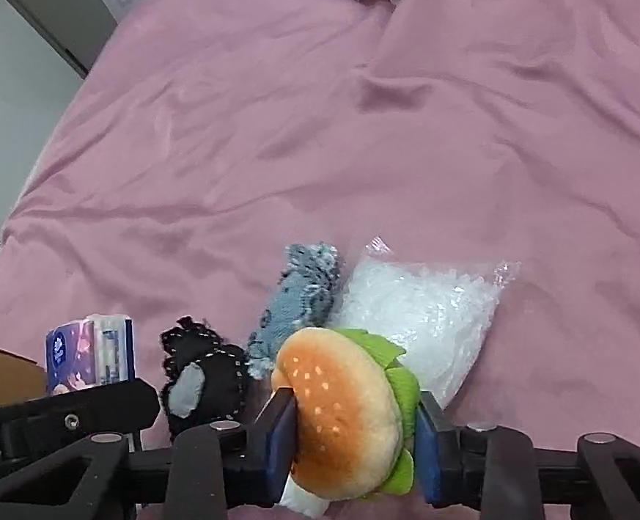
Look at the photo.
the spot at pixel column 556, row 241 z-depth	205 mm
camera range to the spot at pixel column 136, row 24	549 mm
the spot at pixel column 122, row 40 depth from viewpoint	548 mm
the spot at pixel column 518, row 496 distance to camera	69 mm
farther from viewpoint the spot at pixel column 285, row 331 vs the spot at pixel column 11, row 2	The spot at pixel column 11, row 2
measured distance the spot at pixel column 11, row 2 to the spot at pixel column 556, row 241	1651 mm
the spot at pixel column 135, row 201 camera range	370 mm
